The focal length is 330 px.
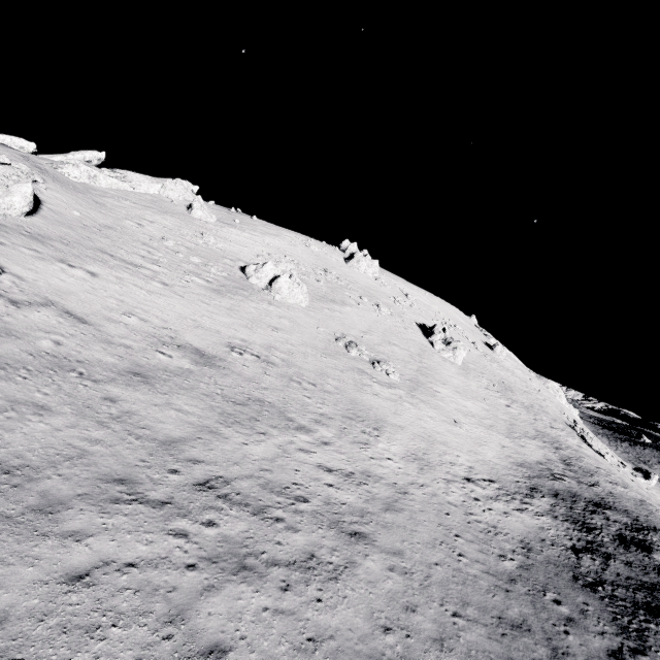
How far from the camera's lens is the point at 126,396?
1305 centimetres

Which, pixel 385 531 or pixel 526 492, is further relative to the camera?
pixel 526 492

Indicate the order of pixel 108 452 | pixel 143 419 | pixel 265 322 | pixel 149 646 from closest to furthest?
pixel 149 646
pixel 108 452
pixel 143 419
pixel 265 322

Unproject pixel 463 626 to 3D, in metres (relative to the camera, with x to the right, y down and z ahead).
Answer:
(4.01, 8.91, 9.91)

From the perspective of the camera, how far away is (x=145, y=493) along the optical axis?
9617 mm

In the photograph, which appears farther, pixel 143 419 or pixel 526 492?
pixel 526 492

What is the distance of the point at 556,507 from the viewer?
20.9 m

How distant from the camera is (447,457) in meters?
21.7

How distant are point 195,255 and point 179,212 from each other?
51.9 ft

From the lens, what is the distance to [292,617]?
8102 mm

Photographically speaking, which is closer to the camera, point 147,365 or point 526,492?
point 147,365

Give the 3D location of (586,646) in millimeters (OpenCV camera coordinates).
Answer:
(8591, 10596, 11062)

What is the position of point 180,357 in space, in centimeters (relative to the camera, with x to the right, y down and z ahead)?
(-782, 143, 1731)

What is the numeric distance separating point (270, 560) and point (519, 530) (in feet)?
46.5

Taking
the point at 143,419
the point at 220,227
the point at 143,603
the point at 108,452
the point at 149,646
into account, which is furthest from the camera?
the point at 220,227

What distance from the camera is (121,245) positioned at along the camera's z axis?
26906 millimetres

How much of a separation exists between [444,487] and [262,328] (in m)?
16.3

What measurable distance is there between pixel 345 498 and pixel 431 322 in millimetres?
46535

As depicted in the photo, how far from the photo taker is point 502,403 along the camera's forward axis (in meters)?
38.9

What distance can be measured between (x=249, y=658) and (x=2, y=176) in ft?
114

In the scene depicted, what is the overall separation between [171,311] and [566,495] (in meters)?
29.8

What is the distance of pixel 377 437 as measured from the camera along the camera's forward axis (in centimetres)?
1967

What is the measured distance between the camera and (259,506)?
11.1m
